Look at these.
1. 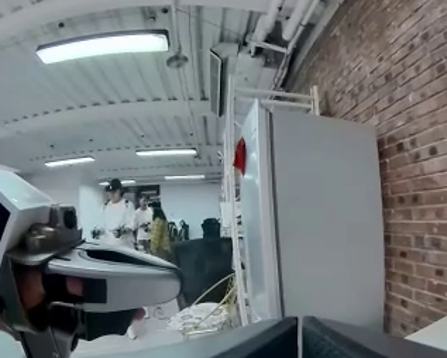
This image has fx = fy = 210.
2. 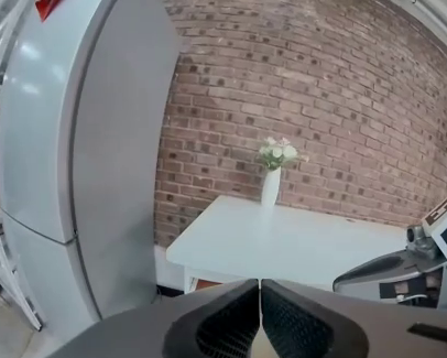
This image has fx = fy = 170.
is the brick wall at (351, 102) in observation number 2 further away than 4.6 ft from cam no
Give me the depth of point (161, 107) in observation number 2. Maybe 2.6 ft.
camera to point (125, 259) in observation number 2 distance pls Roughly 2.1 ft from the viewpoint.
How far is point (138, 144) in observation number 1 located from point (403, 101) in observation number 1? Close to 16.8 ft.
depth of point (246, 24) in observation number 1 6.4 ft, roughly.
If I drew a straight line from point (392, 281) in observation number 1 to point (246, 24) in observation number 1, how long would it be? 8.0 ft
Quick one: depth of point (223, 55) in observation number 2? It's 2.7 ft away.
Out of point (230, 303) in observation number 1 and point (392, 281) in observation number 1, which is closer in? It looks like point (392, 281) in observation number 1 is nearer.
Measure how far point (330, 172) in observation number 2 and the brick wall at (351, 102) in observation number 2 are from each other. 1.4 ft or so.
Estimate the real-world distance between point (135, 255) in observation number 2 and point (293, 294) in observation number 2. Close to 2.8 ft.
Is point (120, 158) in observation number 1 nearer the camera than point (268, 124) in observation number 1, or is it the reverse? Point (268, 124) in observation number 1, by the look of it.
